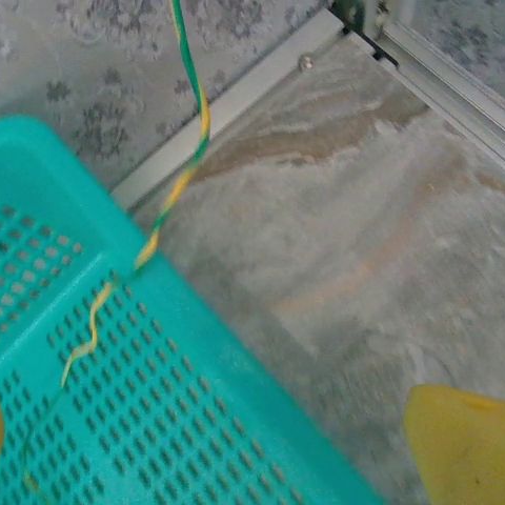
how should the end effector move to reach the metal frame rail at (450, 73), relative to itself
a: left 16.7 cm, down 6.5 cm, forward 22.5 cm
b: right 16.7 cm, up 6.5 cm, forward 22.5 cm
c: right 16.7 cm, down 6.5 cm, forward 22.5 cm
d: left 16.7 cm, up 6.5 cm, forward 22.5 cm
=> b: right 16.7 cm, up 6.5 cm, forward 22.5 cm
